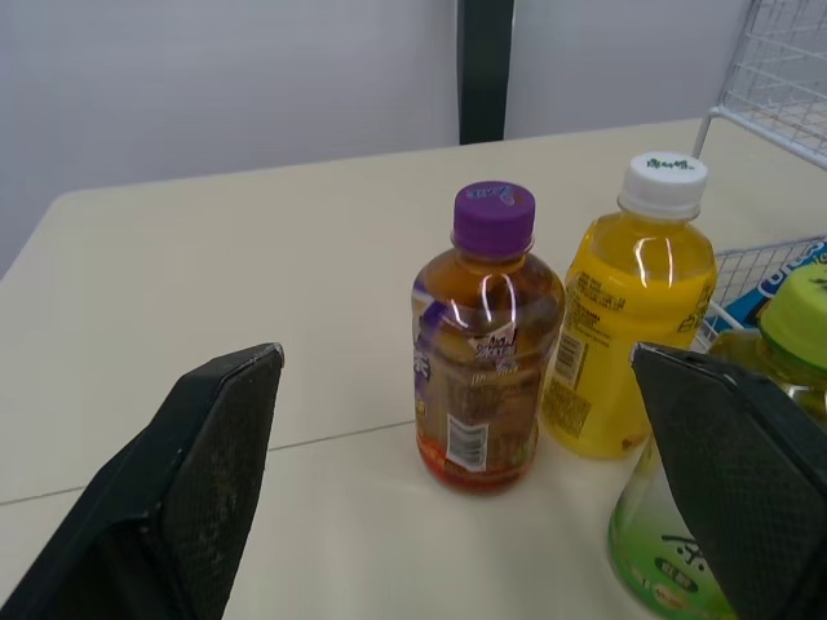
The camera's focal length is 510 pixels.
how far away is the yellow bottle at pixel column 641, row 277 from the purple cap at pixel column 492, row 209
About 7.0 cm

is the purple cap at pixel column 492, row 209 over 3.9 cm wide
No

